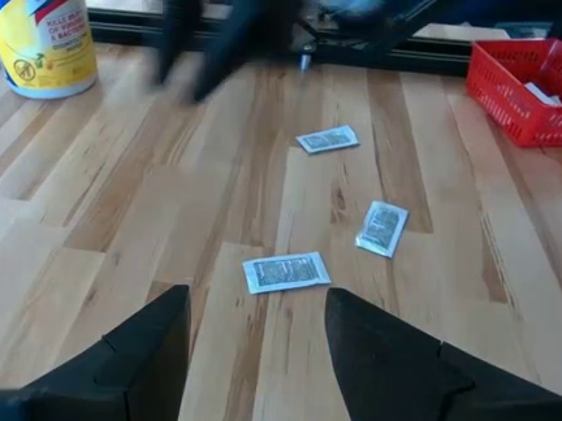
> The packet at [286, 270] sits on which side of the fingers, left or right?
My answer: right.
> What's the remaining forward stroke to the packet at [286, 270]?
Approximately 20.0 centimetres.
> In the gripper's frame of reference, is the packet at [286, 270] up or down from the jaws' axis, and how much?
Go 7.9 centimetres down.
